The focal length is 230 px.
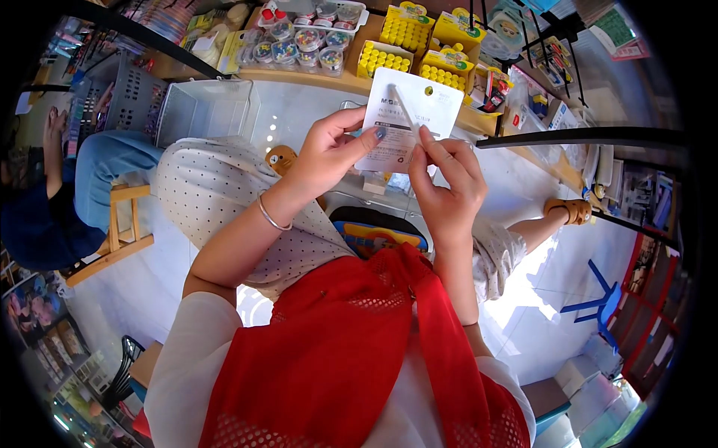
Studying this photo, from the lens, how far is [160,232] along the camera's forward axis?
814 mm

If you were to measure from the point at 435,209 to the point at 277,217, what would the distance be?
0.569 feet

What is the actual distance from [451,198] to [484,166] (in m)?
0.663

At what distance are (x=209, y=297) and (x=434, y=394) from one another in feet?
0.959

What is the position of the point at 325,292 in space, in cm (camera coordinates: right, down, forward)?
(-3.1, 10.2, 33.0)

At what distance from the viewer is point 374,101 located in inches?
8.07

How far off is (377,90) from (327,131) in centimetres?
6.5

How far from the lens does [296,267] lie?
378mm

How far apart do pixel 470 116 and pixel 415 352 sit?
65.8 cm

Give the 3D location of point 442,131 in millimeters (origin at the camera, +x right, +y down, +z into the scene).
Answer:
(112, -107, 234)

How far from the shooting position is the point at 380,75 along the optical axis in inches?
7.24

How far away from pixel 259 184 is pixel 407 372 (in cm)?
34.3

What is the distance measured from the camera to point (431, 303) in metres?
0.224

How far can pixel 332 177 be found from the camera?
234 mm

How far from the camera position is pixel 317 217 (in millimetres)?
461

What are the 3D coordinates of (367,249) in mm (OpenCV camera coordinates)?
(50, 58, 524)

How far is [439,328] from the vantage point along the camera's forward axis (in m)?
0.206

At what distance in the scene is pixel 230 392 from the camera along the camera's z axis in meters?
0.136
